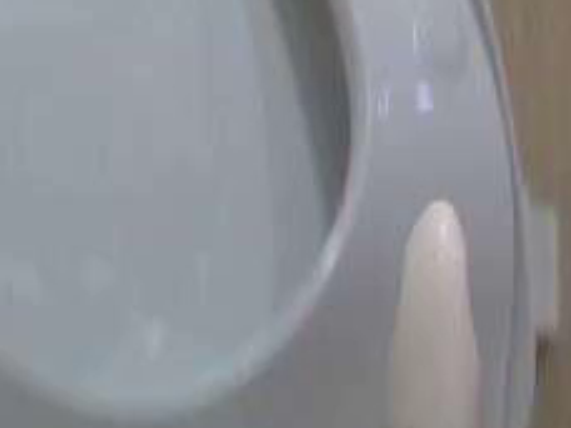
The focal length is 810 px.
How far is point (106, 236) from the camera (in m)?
0.355
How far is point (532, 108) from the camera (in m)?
0.807
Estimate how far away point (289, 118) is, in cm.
40.5
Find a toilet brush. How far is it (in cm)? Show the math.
Position in the image: (434, 394)
Opposite edges: (389, 412), (479, 412)
Size in the image = 479 − 389 = 90 px
True size ≈ 2.0 cm
Distance from the camera = focal length × true size / size in the image = 810 × 2.0 / 90 = 18.0 cm
